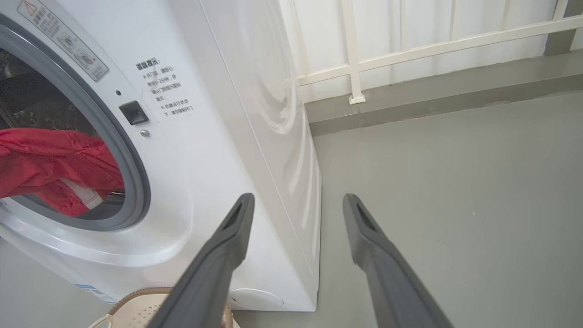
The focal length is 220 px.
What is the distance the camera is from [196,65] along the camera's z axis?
0.17 metres

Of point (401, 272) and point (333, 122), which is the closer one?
point (401, 272)

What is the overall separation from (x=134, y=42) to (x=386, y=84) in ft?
3.95

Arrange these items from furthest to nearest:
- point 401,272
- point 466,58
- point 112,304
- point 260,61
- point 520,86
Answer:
point 466,58
point 520,86
point 112,304
point 260,61
point 401,272

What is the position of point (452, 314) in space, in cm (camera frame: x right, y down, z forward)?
(28.4, 23.4, 39.2)

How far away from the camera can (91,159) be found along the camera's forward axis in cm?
32.2

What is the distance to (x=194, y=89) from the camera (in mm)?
181

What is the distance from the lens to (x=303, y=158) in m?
0.53

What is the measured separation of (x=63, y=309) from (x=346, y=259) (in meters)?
0.85

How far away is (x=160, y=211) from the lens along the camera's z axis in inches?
12.74

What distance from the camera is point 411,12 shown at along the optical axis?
89.0cm

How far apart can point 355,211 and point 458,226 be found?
0.58 metres

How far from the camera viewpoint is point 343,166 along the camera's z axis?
33.55 inches

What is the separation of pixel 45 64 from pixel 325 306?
1.805ft

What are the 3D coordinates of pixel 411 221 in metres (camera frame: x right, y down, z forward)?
(0.306, 0.101, 0.580)

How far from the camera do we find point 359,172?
79.4 cm

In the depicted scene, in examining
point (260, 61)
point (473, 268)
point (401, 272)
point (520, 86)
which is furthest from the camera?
point (520, 86)

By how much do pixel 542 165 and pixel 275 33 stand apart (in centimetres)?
76.8

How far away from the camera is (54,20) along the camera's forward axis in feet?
0.57

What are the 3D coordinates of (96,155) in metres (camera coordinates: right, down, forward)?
(-0.284, -0.040, 0.319)

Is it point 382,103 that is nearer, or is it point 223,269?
point 223,269

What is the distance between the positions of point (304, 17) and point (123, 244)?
103.4 cm
